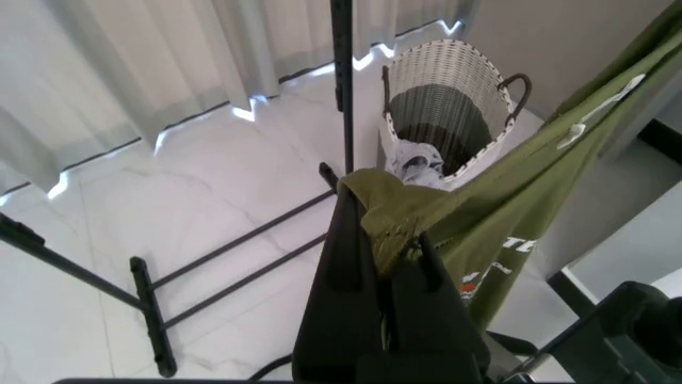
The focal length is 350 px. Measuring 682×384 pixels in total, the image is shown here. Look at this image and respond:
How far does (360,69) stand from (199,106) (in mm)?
761

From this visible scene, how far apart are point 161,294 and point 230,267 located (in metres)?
0.22

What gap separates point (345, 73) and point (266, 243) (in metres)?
0.65

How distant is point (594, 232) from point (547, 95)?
1.886 ft

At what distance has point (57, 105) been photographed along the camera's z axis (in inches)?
46.72

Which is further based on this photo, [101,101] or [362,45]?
[362,45]

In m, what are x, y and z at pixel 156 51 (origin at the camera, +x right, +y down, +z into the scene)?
(-0.661, -0.517, 1.231)

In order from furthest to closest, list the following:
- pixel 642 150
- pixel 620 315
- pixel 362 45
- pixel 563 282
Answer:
1. pixel 362 45
2. pixel 642 150
3. pixel 563 282
4. pixel 620 315

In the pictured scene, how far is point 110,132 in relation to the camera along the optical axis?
1356mm

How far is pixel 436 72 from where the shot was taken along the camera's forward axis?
1088mm

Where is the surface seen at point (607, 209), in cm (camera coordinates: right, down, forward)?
(92.6, 5.1, 117.6)

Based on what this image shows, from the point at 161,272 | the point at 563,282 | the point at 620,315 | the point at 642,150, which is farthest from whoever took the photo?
the point at 642,150

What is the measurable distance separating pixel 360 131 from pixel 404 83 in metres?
0.40

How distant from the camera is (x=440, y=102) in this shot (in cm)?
115.7

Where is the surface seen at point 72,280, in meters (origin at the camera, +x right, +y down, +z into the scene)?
(-0.867, 0.277, 1.109)

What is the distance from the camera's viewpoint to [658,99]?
108.4 centimetres

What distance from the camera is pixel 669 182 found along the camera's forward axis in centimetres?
122.4

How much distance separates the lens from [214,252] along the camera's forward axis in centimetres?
113.9

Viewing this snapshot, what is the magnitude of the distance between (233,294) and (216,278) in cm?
8.3

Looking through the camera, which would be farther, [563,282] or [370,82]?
[370,82]

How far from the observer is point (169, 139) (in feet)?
4.74

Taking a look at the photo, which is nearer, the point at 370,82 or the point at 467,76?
the point at 467,76

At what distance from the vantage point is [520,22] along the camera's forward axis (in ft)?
4.42
